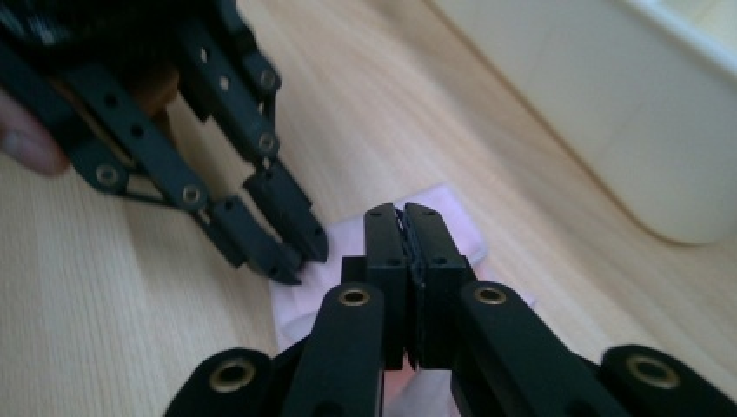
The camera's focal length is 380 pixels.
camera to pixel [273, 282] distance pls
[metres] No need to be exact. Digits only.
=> 0.16
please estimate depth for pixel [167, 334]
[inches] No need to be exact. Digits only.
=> 6
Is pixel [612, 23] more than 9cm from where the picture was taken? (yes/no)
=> Yes
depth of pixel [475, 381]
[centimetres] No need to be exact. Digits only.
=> 6
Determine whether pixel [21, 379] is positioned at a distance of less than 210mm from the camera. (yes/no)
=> Yes
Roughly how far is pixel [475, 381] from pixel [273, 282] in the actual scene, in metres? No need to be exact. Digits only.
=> 0.11
